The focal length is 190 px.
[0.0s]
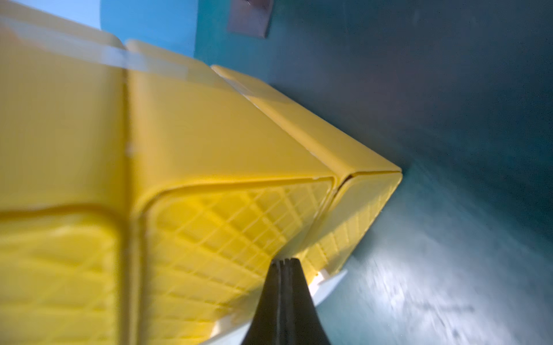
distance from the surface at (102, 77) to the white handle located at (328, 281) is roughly 7.2 inches
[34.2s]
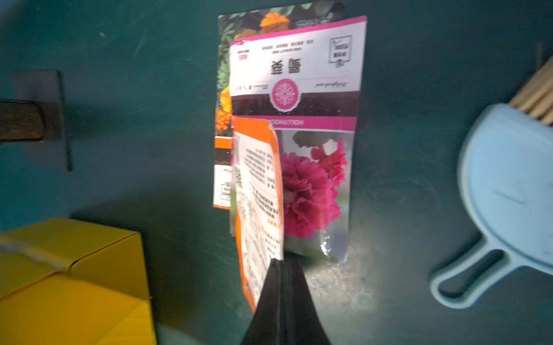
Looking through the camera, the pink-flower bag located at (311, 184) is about 6.1 inches away.
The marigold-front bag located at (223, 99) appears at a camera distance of 7.5 inches.
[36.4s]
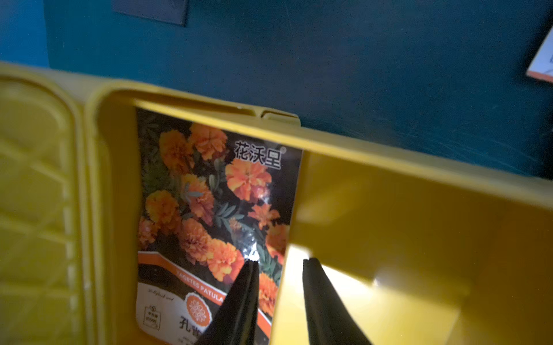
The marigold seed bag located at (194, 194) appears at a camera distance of 4.6 inches.
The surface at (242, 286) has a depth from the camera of 2.9 inches.
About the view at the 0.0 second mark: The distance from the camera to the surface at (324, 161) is 4.0 inches.
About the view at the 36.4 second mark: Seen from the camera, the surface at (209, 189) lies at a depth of 4.4 inches.
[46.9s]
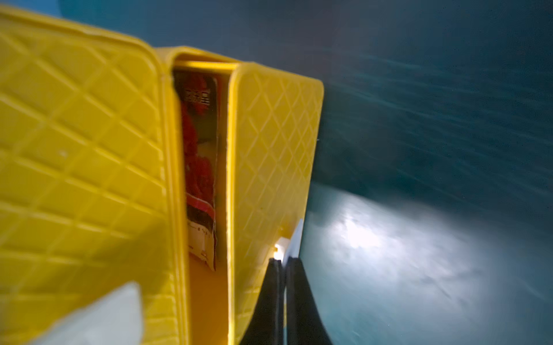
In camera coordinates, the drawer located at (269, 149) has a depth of 3.2 inches.
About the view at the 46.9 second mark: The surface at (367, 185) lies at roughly 4.4 inches from the camera.
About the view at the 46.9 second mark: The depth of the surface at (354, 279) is 5.1 inches.
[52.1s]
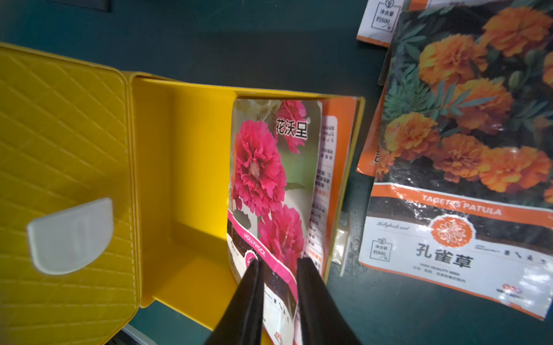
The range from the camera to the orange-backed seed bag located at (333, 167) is 3.7 inches.
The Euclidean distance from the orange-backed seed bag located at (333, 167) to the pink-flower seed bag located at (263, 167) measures 1.8 inches.
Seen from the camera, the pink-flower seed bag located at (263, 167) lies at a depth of 4.9 inches.
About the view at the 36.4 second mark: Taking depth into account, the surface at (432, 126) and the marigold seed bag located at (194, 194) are 6.6 inches apart.
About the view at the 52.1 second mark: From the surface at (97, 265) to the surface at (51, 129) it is 3.4 inches.
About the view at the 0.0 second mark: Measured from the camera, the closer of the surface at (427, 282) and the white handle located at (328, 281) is the surface at (427, 282).
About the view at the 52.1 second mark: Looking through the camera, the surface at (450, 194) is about 5.2 inches away.
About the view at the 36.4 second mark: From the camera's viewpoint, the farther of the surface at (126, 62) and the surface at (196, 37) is the surface at (126, 62).
